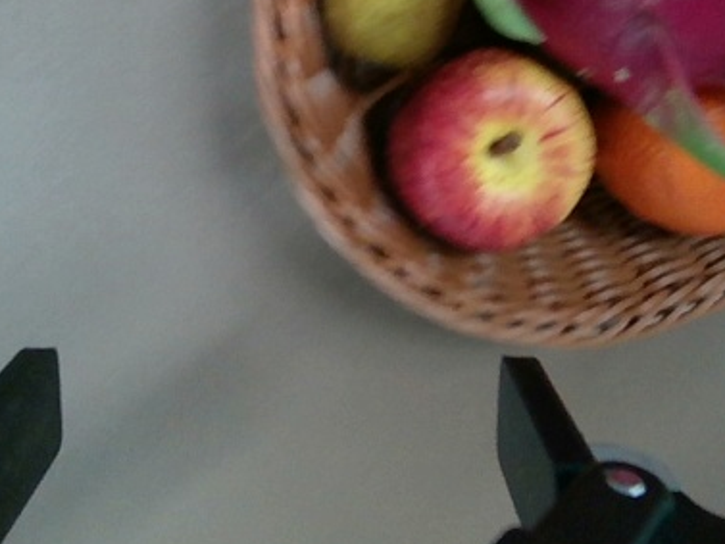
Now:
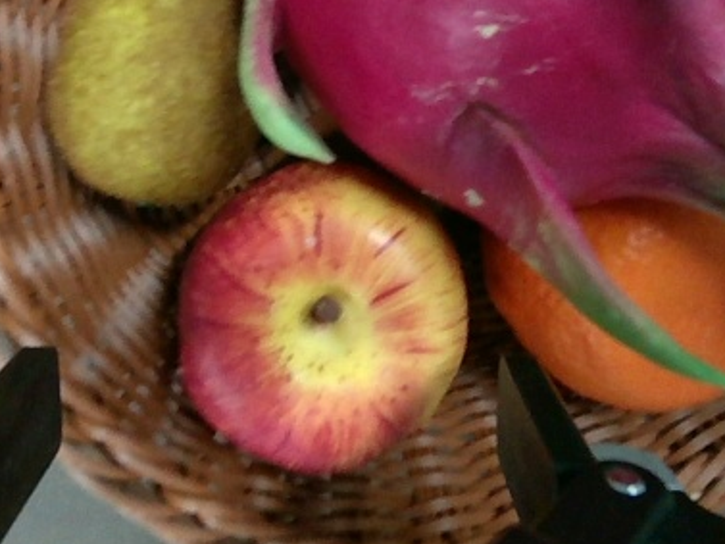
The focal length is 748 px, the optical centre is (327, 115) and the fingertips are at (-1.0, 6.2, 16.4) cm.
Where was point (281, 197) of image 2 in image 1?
[484, 66]
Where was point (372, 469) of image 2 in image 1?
[503, 263]
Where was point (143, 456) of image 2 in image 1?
[376, 227]
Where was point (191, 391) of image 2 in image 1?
[405, 191]
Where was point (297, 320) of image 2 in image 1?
[487, 148]
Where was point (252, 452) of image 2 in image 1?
[447, 232]
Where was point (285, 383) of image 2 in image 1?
[476, 188]
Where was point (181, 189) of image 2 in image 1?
[414, 56]
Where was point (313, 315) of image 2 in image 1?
[496, 146]
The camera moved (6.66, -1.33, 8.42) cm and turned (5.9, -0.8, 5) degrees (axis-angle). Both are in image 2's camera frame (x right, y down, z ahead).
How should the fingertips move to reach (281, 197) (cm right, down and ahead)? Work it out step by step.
Match in image 1: (484, 66)
Lens distortion: small
Without the rotation = (484, 66) rotated by (-5.9, 0.8, -5) degrees = (493, 129)
Disparity in x = 493 − 281 = 212 px
Pixels from centre = 493 − 327 = 166 px
Depth = (focal length × move right − pixels from centre × move ahead) ÷ disparity = (748 × 6.66 − 166 × 8.42) ÷ 212 = (4981.68 − 1397.72) ÷ 212 = 3583.96 ÷ 212 = 16.9 cm
Right of the camera = (x − centre x) × depth ÷ focal length = (281 − 327) × 16.9 ÷ 748 = -1.0 cm
Down from the camera = (y − centre y) × depth ÷ focal length = (197 − 115) × 16.9 ÷ 748 = 1.9 cm
From the fingertips = (right, down, depth) − fingertips = (-1.0, 1.9, 16.9) − (-1.0, 6.2, 16.4) = (0.0, -4.3, 0.5) cm
Between the fingers? no
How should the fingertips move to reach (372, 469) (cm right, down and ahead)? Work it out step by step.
Match in image 1: (503, 263)
Lens distortion: small
Without the rotation = (503, 263) rotated by (-5.9, 0.8, -5) degrees = (535, 329)
Disparity in x = 535 − 372 = 163 px
Pixels from centre = 535 − 327 = 208 px
Depth = (focal length × move right − pixels from centre × move ahead) ÷ disparity = (748 × 6.66 − 208 × 8.42) ÷ 163 = (4981.68 − 1751.36) ÷ 163 = 3230.32 ÷ 163 = 19.8 cm
Right of the camera = (x − centre x) × depth ÷ focal length = (372 − 327) × 19.8 ÷ 748 = 1.2 cm
Down from the camera = (y − centre y) × depth ÷ focal length = (469 − 115) × 19.8 ÷ 748 = 9.4 cm
From the fingertips = (right, down, depth) − fingertips = (1.2, 9.4, 19.8) − (-1.0, 6.2, 16.4) = (2.2, 3.2, 3.4) cm
Between the fingers? no
